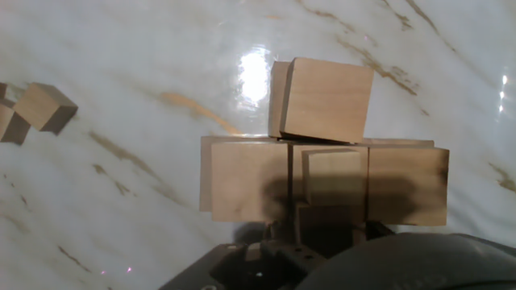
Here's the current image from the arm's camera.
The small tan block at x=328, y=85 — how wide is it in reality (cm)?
Close to 5.1 cm.

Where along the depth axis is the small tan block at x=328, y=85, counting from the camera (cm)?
The small tan block at x=328, y=85 sits about 22.5 cm away.

